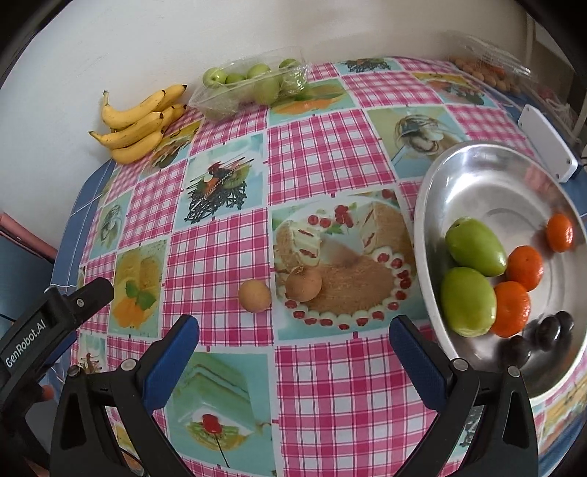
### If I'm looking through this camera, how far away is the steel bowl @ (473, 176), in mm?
It's roughly 151 mm from the lens.

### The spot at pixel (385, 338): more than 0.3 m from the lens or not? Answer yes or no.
no

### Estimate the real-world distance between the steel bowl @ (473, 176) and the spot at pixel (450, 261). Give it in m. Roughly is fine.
Estimated: 0.09 m.

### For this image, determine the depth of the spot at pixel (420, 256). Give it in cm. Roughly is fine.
That's 12 cm.

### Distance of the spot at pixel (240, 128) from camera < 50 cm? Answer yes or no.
yes

